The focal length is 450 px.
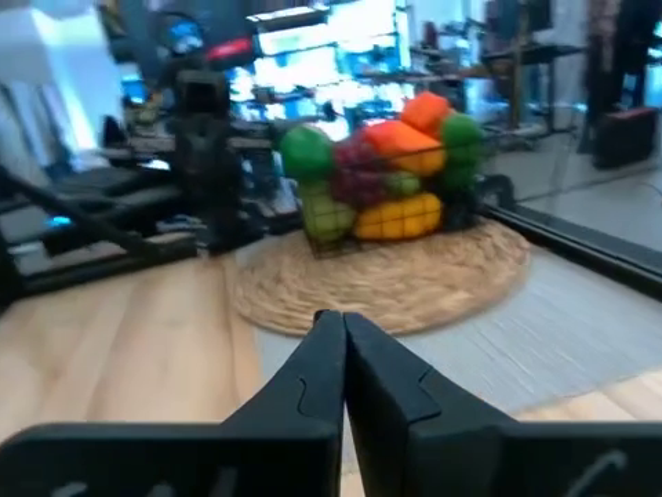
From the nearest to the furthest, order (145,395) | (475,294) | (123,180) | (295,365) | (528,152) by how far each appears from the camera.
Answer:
(295,365)
(145,395)
(475,294)
(123,180)
(528,152)

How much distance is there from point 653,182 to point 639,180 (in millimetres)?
116

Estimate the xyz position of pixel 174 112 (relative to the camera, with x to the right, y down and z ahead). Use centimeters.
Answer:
(-20.1, -17.4, 56.2)

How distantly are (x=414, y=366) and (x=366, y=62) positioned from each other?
4.178 m

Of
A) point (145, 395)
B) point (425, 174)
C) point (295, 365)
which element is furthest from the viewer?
point (425, 174)

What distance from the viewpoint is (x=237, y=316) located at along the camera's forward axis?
0.515 metres

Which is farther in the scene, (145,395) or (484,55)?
(484,55)

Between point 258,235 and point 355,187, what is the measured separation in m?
0.238

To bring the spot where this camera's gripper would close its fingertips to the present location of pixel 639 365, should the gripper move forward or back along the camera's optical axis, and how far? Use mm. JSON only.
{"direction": "forward", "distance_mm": 239}

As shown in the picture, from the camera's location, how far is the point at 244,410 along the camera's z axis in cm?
6.1

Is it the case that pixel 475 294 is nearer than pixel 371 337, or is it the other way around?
pixel 371 337

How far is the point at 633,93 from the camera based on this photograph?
151.42 inches

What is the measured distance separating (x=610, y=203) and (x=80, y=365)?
3.274 m

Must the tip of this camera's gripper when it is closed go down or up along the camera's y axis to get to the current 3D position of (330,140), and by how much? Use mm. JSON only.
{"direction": "up", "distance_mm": 155}

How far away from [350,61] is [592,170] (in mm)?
2164

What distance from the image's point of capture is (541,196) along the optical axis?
3305 millimetres

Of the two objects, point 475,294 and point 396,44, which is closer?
point 475,294

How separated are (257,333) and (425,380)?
418 mm

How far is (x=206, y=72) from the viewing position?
21.64 inches

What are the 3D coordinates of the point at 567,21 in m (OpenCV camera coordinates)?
(2.046, -1.968, 3.998)

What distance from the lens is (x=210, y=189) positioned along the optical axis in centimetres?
71.7

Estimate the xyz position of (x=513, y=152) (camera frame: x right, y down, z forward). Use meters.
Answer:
(1.851, -0.974, 4.669)

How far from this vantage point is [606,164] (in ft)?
12.032

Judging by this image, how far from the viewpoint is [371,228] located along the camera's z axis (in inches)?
23.29

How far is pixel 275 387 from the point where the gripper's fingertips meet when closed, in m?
0.044

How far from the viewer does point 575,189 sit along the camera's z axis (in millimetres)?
3343

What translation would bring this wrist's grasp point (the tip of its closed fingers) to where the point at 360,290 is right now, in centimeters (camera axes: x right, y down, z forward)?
(2.8, 2.8, 39.5)
